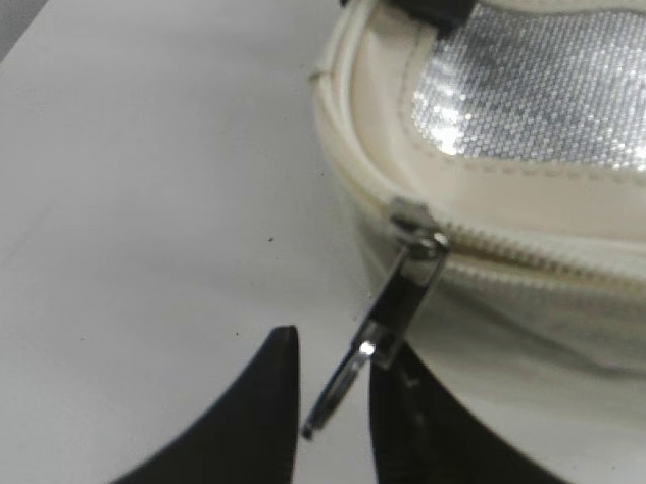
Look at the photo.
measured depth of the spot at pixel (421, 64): 111 millimetres
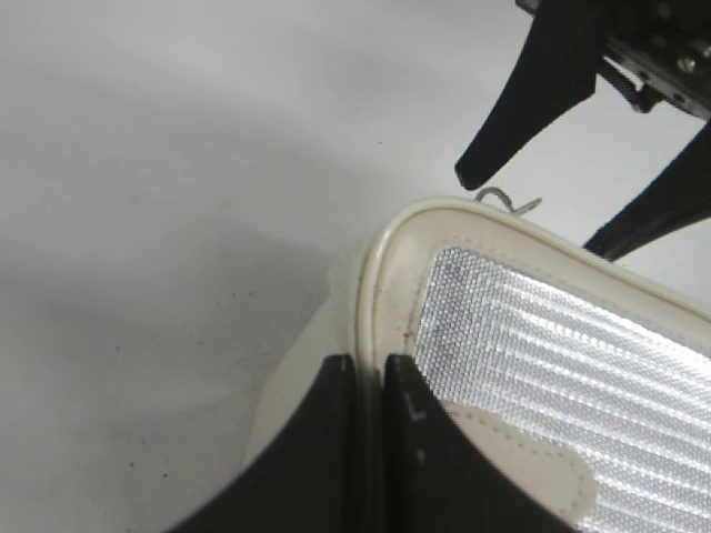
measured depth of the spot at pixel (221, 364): 268 millimetres
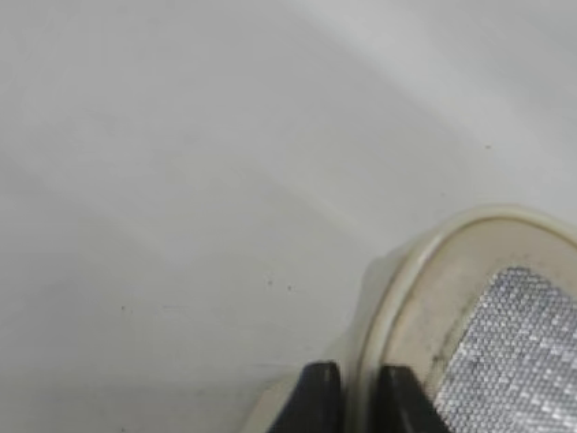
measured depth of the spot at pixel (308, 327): 272 millimetres
